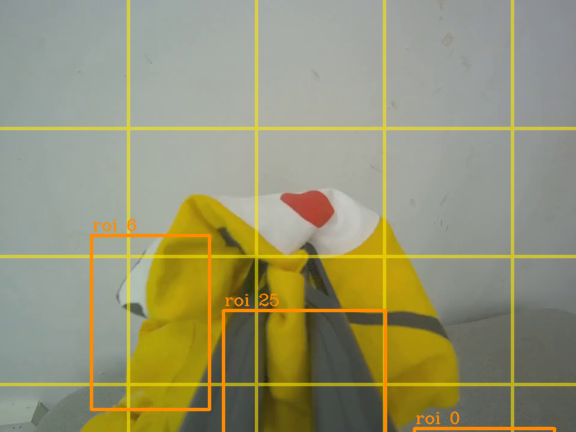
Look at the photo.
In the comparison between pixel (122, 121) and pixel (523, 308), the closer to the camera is pixel (122, 121).
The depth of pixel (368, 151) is 42.7cm.
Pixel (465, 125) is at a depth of 41.9cm.
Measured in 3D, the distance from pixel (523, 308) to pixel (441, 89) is 61.4cm.
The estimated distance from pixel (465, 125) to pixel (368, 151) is 14.6cm.
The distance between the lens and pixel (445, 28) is 34.9cm.
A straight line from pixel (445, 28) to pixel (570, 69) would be 21.1cm long.
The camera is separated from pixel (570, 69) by 38.6cm.
